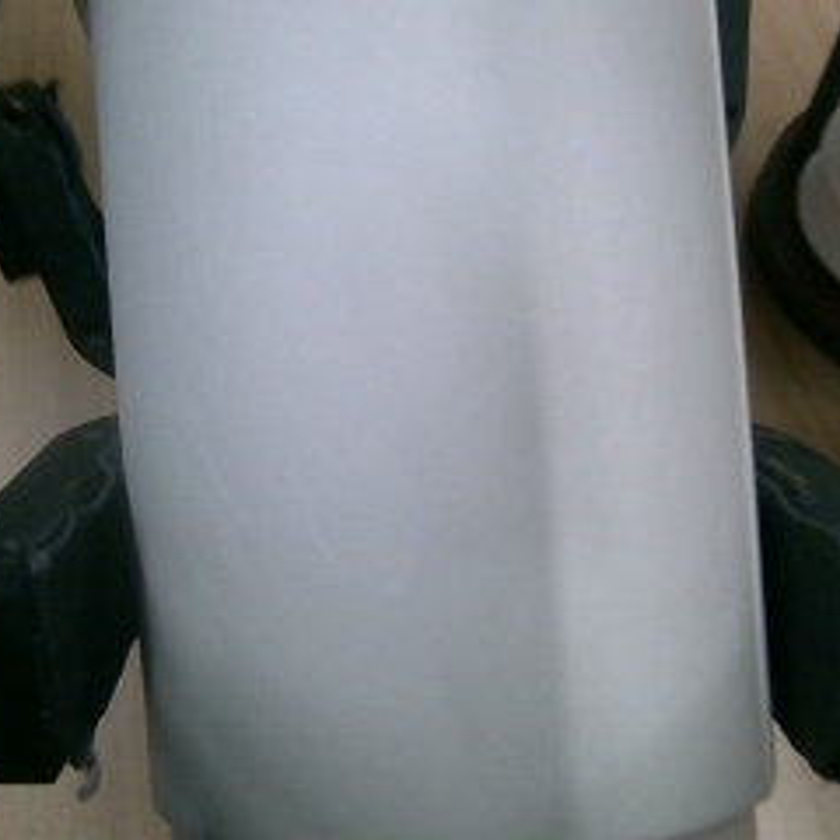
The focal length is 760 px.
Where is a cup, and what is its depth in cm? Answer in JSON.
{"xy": [435, 421], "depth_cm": 6.4}
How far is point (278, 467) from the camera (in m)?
0.07
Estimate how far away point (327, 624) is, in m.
0.07
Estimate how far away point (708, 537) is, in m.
0.07
